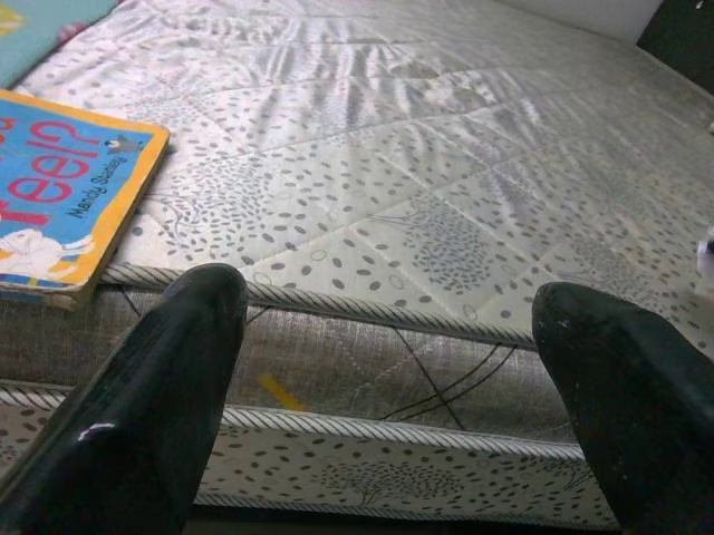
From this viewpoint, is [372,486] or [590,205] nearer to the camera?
[372,486]

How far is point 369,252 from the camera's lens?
0.953 feet

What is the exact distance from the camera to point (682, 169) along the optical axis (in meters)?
0.623

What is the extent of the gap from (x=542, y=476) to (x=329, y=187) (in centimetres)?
25.7

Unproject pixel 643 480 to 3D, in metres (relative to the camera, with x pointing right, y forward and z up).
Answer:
(0.041, 0.066, -0.031)

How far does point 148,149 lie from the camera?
0.964ft

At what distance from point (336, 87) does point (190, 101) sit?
16.6cm

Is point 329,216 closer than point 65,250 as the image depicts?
No

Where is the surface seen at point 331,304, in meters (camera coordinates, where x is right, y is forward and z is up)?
(-0.016, 0.249, -0.019)

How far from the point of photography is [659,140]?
0.705m

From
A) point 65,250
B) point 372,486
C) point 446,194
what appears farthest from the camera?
point 446,194

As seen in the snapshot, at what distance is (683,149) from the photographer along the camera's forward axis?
2.324 ft

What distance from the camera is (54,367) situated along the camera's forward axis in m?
0.227

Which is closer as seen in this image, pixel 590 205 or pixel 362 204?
pixel 362 204

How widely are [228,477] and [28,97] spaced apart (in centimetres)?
28.6

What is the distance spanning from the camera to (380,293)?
266mm

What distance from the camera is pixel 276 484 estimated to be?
0.316 metres

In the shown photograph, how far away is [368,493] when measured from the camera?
33.2 cm

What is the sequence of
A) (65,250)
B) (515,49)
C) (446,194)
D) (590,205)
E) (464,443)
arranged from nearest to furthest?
(65,250)
(464,443)
(446,194)
(590,205)
(515,49)

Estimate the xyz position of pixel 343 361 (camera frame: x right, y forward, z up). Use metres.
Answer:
(-0.010, 0.249, -0.051)

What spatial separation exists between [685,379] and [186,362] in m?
0.070

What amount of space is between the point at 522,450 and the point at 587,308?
0.236 metres

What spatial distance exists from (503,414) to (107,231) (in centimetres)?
24.5
